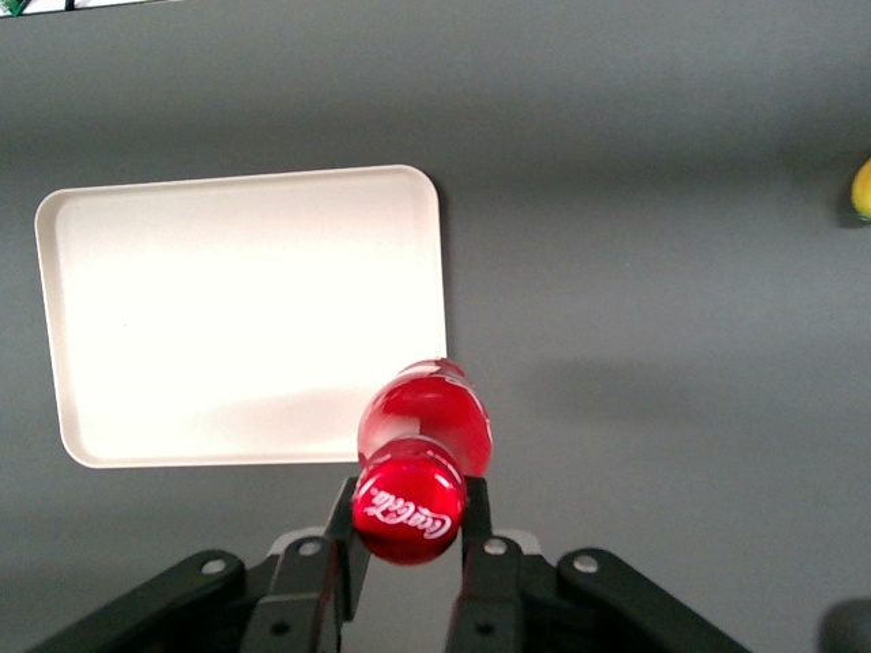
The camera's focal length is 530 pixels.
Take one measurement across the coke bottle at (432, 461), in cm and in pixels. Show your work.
Physical size ~ 4.5 cm
Endpoints: (360, 456), (486, 466)
Size in the image = sqrt((486 - 360)**2 + (466 - 456)**2) = 126 px
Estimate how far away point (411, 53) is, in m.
0.457
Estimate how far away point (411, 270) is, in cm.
47.4
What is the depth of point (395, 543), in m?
0.122
